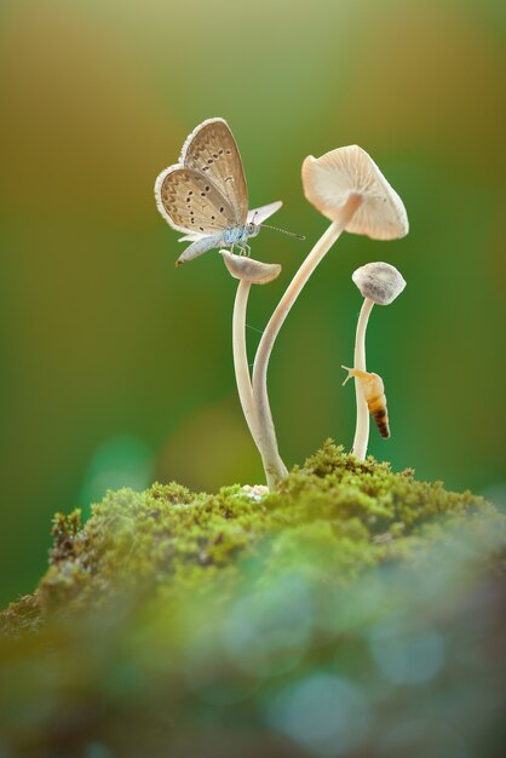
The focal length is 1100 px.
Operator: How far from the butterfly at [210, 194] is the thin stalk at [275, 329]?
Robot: Best guess: 1.6 cm.
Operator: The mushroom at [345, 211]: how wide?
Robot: Around 1.1 cm, I'd say.
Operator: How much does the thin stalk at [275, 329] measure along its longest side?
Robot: Probably 3.1 cm.
